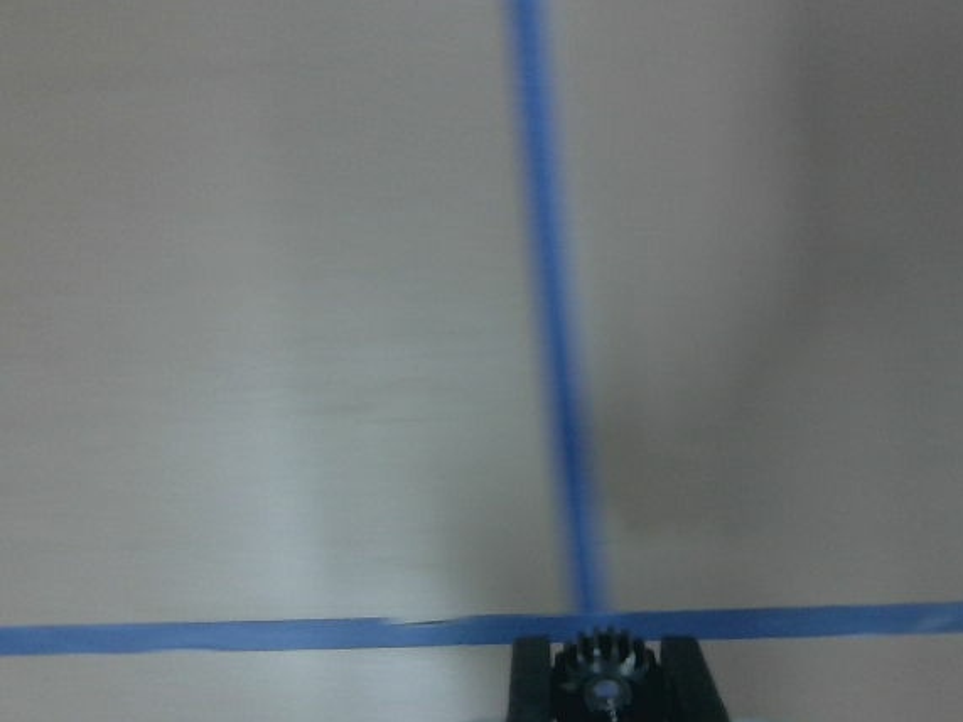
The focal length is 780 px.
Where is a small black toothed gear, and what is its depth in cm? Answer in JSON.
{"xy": [604, 675], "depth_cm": 14.2}
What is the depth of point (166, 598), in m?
0.242
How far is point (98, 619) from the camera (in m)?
0.245
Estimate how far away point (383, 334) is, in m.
0.227
